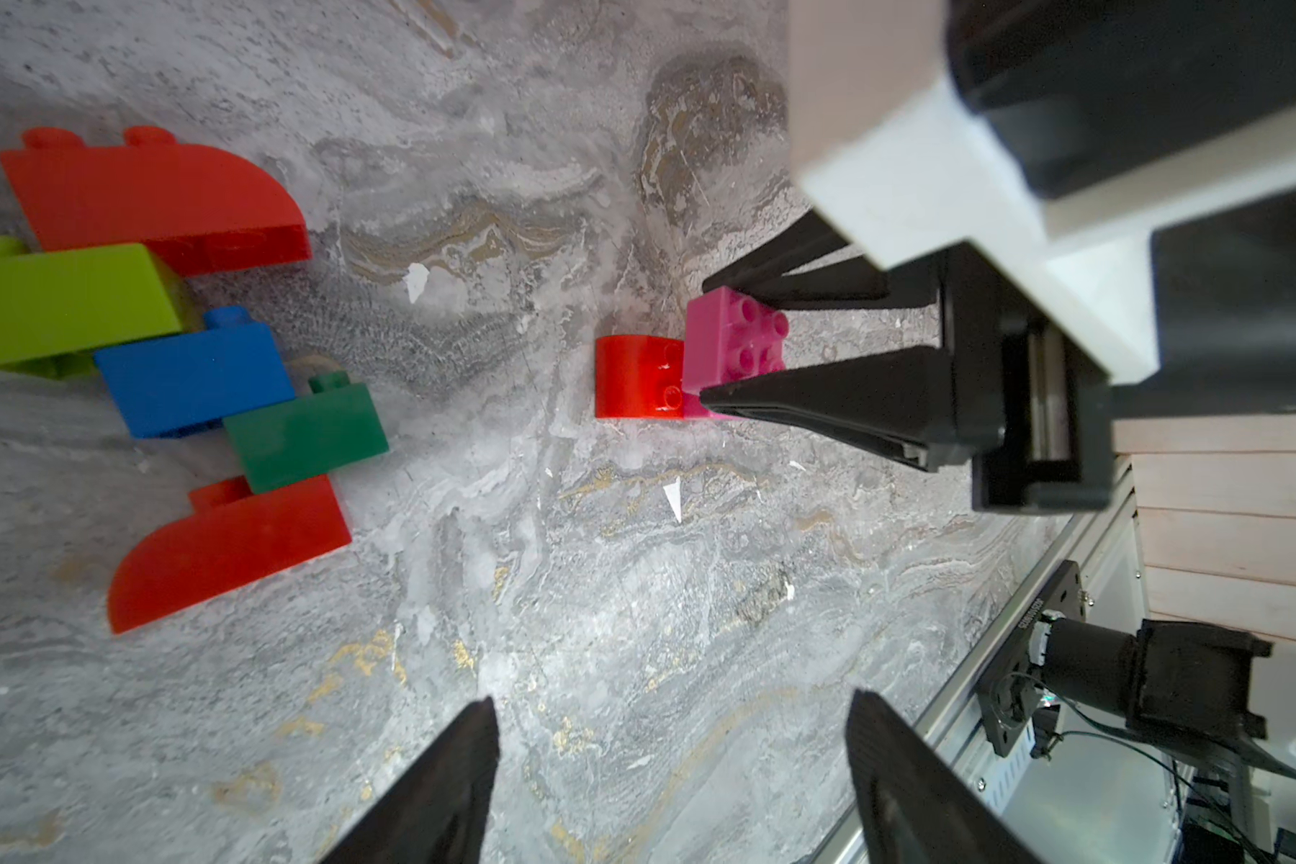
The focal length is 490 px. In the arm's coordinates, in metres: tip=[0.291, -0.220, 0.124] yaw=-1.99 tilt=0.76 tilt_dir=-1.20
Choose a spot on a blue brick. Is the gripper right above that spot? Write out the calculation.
Blue brick: at (189, 379)
Where the gripper would land: (517, 593)
Gap right in the image ≈ -0.086 m
Gap up in the image ≈ 0.066 m
Image right, in the arm's axes = (cos(yaw), sin(yaw)) = (cos(-1.99), sin(-1.99)) = (-0.407, -0.913)
Image up, in the arm's axes = (-sin(yaw), cos(yaw)) = (0.913, -0.407)
Move = gap right * image right + gap up * image up = -0.086 * (-0.407, -0.913) + 0.066 * (0.913, -0.407) = (0.095, 0.052) m
Goal = tip + move = (0.291, -0.220) + (0.095, 0.052) = (0.386, -0.168) m
Distance to move = sqrt(0.095^2 + 0.052^2) = 0.108 m
Lined up (within 0.02 m)? 0.108 >= 0.02, so no
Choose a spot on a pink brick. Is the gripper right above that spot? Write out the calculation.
Pink brick: at (736, 331)
Where the gripper would land: (517, 593)
Gap right in the image ≈ 0.056 m
Gap up in the image ≈ 0.088 m
Image right, in the arm's axes = (cos(yaw), sin(yaw)) = (cos(-1.99), sin(-1.99)) = (-0.407, -0.913)
Image up, in the arm's axes = (-sin(yaw), cos(yaw)) = (0.913, -0.407)
Move = gap right * image right + gap up * image up = 0.056 * (-0.407, -0.913) + 0.088 * (0.913, -0.407) = (0.058, -0.087) m
Goal = tip + move = (0.291, -0.220) + (0.058, -0.087) = (0.349, -0.307) m
Distance to move = sqrt(0.058^2 + (-0.087)^2) = 0.105 m
Lined up (within 0.02 m)? 0.105 >= 0.02, so no
